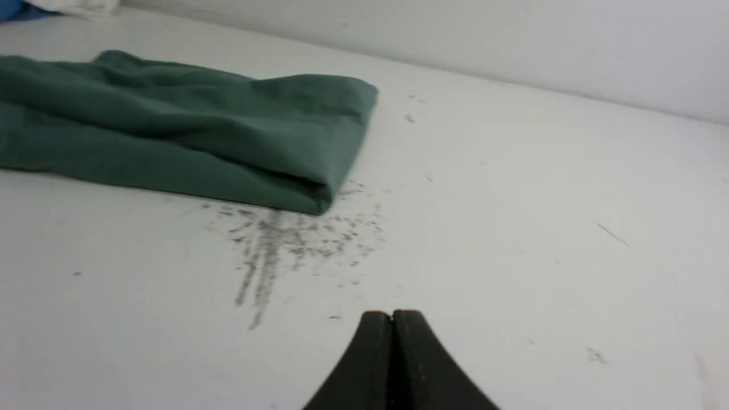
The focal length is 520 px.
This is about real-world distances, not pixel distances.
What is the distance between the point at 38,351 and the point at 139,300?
0.045m

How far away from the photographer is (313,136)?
345 mm

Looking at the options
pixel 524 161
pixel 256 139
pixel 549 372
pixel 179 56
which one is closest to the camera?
pixel 549 372

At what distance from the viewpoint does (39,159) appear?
33.3 centimetres

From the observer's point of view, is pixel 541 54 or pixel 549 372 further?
pixel 541 54

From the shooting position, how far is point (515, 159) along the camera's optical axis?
438 millimetres

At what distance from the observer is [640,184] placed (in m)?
0.432

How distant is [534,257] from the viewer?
322mm

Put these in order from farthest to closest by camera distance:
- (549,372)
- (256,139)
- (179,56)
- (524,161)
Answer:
(179,56) > (524,161) > (256,139) > (549,372)

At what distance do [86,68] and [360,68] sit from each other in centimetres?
28.2

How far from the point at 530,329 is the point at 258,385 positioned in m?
0.139

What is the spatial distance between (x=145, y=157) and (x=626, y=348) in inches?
11.78

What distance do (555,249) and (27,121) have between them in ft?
1.303

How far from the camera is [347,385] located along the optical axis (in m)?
0.083

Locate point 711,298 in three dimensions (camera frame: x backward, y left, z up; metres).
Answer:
(-0.313, -0.202, -0.051)

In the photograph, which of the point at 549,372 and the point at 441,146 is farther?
the point at 441,146

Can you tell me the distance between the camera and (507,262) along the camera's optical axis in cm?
31.4

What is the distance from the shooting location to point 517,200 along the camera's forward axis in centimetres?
38.1

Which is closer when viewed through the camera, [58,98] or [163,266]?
[163,266]

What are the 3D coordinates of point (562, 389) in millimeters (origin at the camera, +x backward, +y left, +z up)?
(-238, -86, -81)

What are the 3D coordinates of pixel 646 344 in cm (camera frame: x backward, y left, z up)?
(-27.1, -14.2, -6.8)

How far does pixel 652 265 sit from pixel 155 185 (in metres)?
0.321

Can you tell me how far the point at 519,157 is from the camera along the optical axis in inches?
17.48
